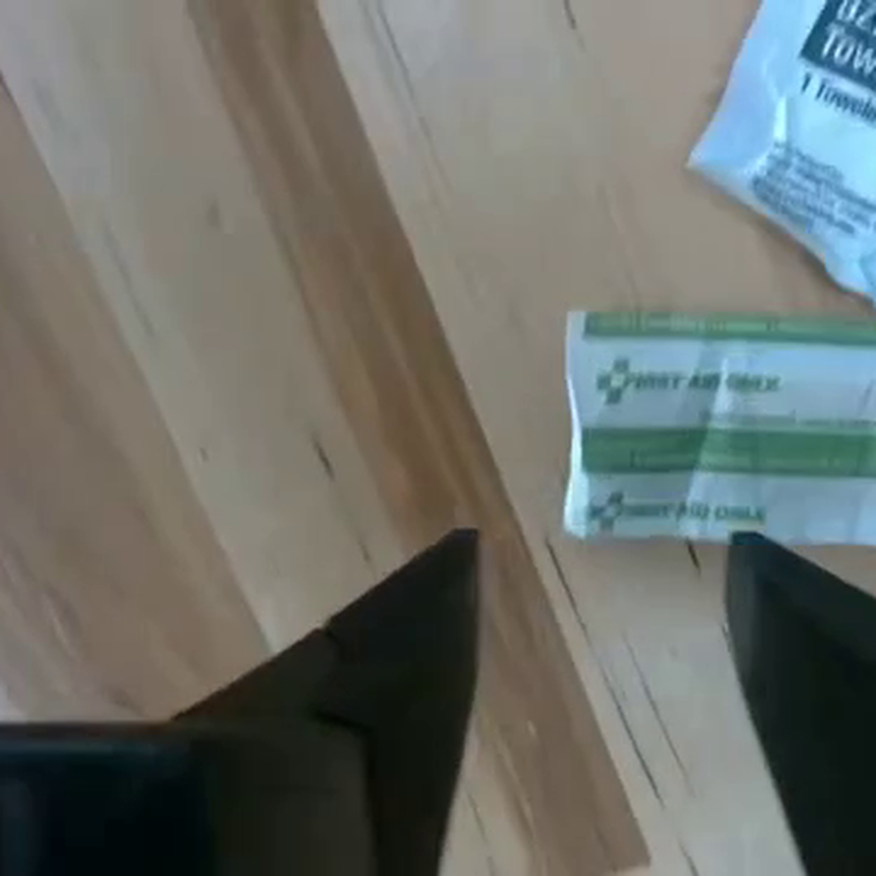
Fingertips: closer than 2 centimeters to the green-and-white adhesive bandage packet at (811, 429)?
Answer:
No
